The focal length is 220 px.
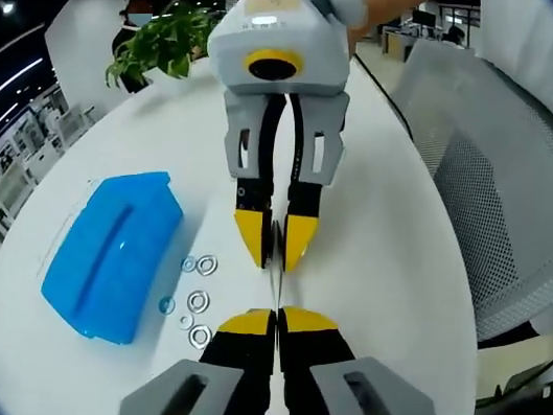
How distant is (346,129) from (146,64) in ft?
2.014

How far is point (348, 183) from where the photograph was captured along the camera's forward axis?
22.6 cm

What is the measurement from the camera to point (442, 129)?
0.281m

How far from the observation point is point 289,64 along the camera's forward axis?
0.085 m

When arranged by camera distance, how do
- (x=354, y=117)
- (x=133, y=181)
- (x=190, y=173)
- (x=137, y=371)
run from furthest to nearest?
(x=354, y=117) > (x=190, y=173) > (x=133, y=181) > (x=137, y=371)

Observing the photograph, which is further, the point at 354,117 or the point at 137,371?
the point at 354,117

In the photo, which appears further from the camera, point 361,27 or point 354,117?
point 354,117

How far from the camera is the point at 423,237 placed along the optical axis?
16.6cm

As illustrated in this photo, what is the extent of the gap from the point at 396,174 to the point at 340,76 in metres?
0.164

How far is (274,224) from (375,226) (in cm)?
9.2

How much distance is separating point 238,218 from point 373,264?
0.111m

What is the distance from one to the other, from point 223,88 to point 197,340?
0.625 m

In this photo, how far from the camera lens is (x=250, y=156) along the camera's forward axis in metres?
0.146

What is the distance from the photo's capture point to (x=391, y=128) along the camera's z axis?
11.61 inches

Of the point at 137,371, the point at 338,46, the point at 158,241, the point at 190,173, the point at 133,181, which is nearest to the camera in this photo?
the point at 338,46

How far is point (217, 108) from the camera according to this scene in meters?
0.443

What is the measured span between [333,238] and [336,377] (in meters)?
0.141

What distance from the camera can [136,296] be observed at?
151 mm

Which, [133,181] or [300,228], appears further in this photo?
[133,181]

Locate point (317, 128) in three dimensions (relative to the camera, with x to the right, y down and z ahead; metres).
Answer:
(0.026, -0.051, 0.135)

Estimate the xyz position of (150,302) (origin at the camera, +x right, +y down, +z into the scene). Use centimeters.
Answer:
(-11.3, 8.5, 16.1)

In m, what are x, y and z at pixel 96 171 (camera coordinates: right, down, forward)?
(-0.399, -0.080, 0.365)

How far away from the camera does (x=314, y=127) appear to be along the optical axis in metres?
0.135
